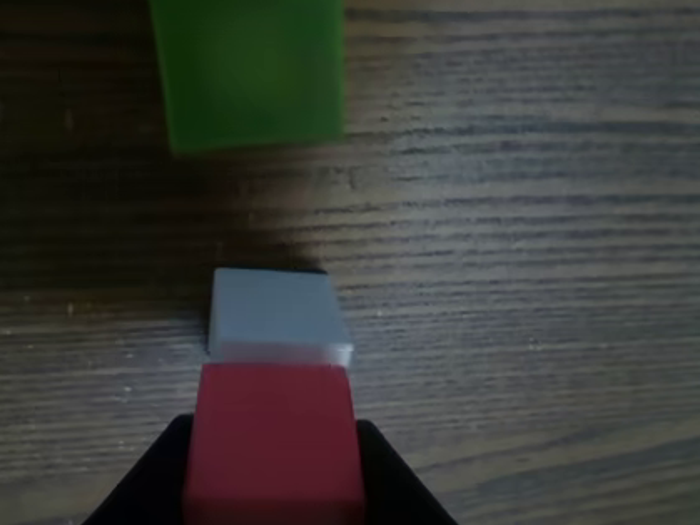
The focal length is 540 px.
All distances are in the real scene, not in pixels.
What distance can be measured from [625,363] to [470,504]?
6.3 cm

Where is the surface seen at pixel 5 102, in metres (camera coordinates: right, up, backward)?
(-0.064, 0.030, -0.091)

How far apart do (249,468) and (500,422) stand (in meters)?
0.102

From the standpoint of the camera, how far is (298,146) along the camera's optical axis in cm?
10.9

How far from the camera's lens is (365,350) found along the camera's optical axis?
0.138 meters

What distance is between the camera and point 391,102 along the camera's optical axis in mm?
109

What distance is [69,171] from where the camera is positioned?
10.0 cm

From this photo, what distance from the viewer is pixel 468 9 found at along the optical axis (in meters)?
0.104

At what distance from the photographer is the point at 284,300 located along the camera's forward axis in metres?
0.111

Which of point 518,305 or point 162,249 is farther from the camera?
point 518,305

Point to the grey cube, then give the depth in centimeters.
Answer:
(278,313), 10.6 centimeters

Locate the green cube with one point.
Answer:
[249, 47]

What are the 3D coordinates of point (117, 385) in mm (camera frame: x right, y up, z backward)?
(-57, -30, -127)

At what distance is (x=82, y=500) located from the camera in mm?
64

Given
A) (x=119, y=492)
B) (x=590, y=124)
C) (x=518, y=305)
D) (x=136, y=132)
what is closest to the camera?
(x=119, y=492)

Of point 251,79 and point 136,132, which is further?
point 136,132

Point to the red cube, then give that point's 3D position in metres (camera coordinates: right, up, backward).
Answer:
(273, 448), at (-0.012, -0.028, -0.080)

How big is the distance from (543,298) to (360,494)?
8.3 centimetres

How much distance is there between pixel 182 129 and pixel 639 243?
0.372 ft

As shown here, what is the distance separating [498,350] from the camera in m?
0.148
